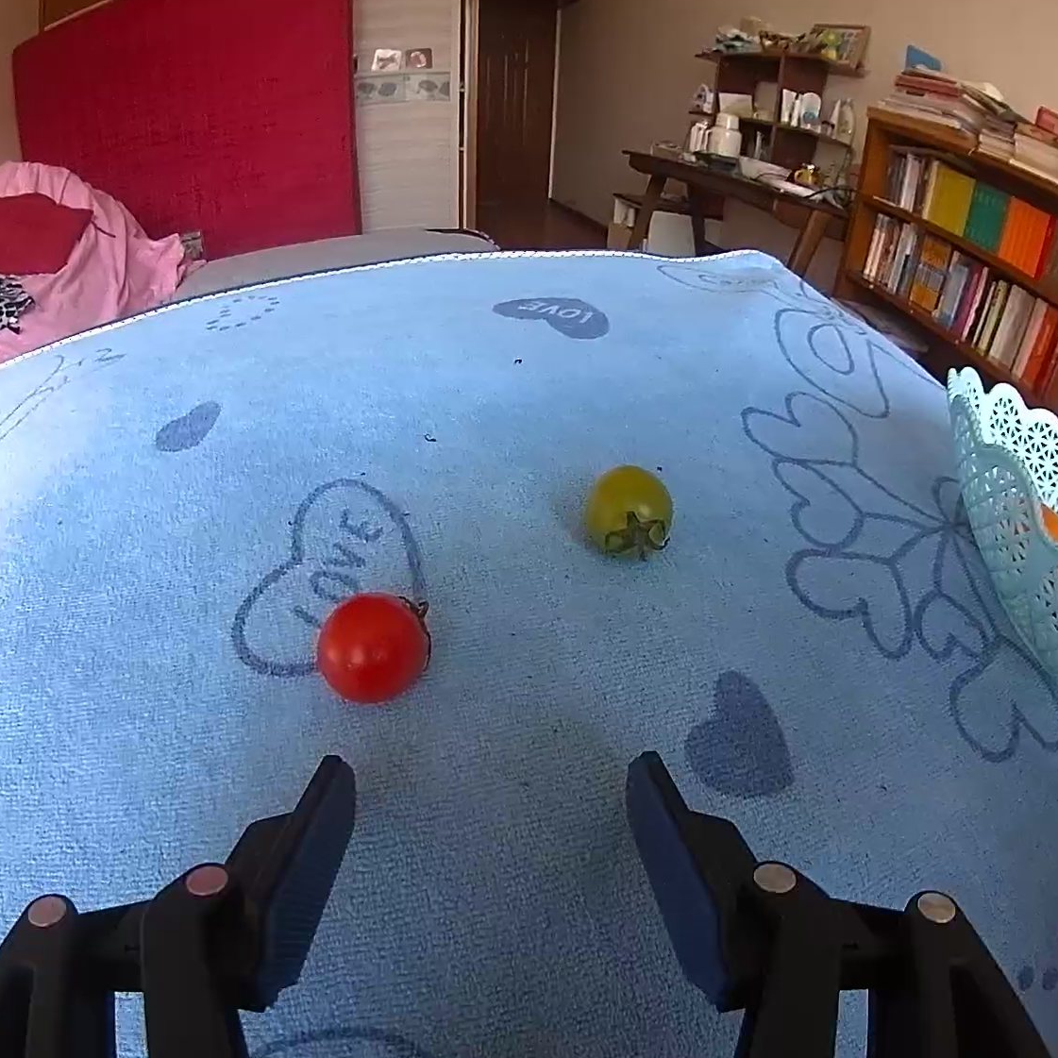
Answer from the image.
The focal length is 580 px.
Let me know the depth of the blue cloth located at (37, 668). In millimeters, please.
143 mm

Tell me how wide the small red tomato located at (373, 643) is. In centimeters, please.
2.7 cm

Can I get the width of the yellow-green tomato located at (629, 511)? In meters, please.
0.026 m

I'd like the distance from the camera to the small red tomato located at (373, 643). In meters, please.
0.134 m

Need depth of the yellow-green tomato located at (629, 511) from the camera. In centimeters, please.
16.4 cm

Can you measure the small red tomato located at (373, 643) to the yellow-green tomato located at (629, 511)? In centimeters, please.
8.3 cm

